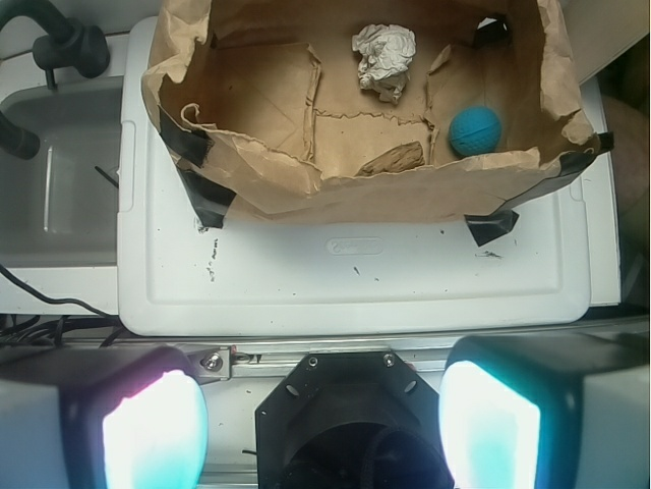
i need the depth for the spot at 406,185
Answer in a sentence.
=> It's roughly 172 mm from the lens.
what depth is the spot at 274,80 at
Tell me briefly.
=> 295 mm, roughly.
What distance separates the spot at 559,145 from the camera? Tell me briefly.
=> Somewhere near 196 mm.
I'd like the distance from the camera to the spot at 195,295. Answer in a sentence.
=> The spot at 195,295 sits about 291 mm away.
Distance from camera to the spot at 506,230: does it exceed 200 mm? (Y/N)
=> Y
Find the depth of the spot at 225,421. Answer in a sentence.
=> It's 294 mm away.
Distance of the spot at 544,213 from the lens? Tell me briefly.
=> Somewhere near 290 mm.
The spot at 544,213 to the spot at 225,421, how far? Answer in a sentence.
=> I'd say 341 mm.
